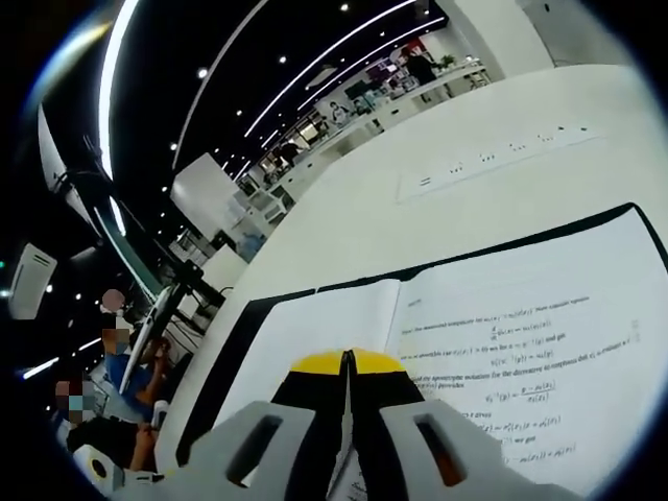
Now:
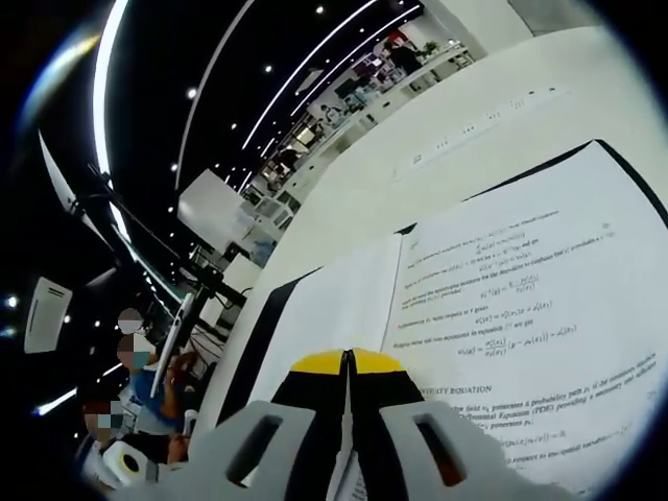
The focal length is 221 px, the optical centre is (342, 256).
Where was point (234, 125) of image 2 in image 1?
[239, 112]
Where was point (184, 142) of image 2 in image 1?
[187, 121]
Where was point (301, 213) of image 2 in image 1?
[291, 216]
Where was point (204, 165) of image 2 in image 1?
[203, 148]
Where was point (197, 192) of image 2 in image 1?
[193, 175]
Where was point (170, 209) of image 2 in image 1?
[164, 188]
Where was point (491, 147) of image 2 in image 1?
[514, 187]
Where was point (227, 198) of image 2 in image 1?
[221, 186]
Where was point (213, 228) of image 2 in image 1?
[204, 213]
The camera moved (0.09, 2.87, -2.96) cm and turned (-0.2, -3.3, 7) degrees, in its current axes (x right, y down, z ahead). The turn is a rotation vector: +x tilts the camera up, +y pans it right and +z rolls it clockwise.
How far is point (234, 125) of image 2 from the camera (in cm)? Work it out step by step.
Same point in image 1: (239, 112)
Lens distortion: too large to triangulate
Depth ≈ 376.3 cm
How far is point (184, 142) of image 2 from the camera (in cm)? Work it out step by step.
Same point in image 1: (187, 121)
Lens distortion: too large to triangulate
Depth ≈ 250.5 cm
